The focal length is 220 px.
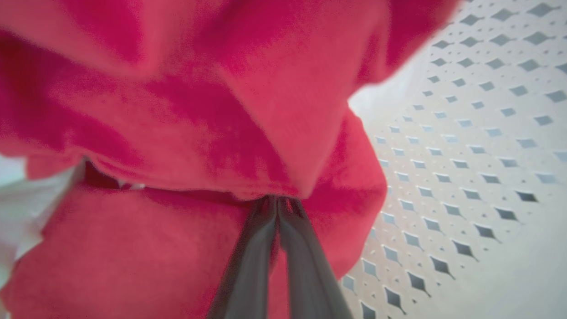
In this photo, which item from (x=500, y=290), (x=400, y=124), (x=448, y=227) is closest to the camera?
(x=500, y=290)

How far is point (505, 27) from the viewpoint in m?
0.088

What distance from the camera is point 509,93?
9.5 centimetres

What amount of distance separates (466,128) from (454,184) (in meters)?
0.029

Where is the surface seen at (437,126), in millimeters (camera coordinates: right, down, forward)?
(84, -18, 121)

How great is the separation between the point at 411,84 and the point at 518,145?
61 mm

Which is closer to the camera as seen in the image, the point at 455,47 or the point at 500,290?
the point at 500,290

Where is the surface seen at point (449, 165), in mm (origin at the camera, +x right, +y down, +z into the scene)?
(83, 3, 110)

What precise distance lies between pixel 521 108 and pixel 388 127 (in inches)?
2.43

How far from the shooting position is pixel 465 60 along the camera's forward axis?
0.107 meters

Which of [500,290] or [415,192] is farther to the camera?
[415,192]

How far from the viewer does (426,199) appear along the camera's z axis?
10.9 centimetres

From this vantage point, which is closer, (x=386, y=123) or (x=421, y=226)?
(x=421, y=226)

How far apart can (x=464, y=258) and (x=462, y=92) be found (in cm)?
7.9

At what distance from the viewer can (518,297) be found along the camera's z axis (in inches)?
2.83

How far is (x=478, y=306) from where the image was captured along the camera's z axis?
7.7 centimetres

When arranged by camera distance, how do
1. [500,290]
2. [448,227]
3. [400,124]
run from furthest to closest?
[400,124], [448,227], [500,290]

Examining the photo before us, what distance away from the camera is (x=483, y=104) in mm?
104

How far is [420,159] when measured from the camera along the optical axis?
0.398 ft

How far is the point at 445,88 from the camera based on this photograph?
11.8 cm

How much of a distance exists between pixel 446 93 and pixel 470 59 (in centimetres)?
1.9

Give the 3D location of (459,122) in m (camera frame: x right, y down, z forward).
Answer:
(0.090, -0.019, 0.112)

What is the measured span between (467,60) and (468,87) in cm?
1.3
